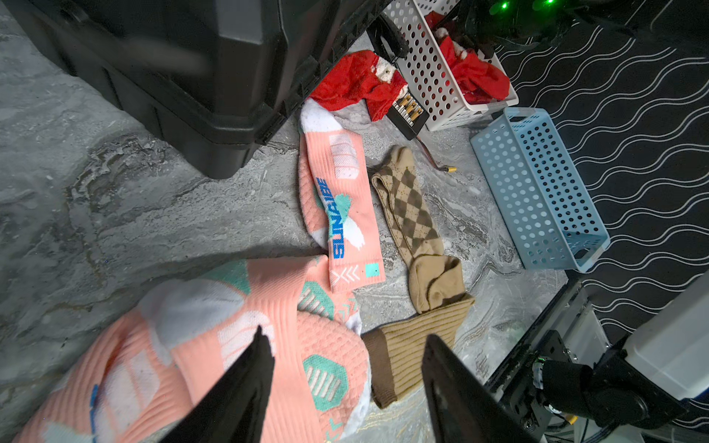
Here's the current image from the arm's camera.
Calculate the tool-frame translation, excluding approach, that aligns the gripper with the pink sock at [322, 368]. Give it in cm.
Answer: left: 2.5 cm, down: 13.5 cm
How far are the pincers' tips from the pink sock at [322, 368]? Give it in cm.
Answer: 15.9 cm
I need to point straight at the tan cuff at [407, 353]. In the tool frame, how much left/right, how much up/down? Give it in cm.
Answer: right: 6.8 cm, down: 18.4 cm
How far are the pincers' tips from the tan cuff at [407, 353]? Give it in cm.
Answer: 23.2 cm
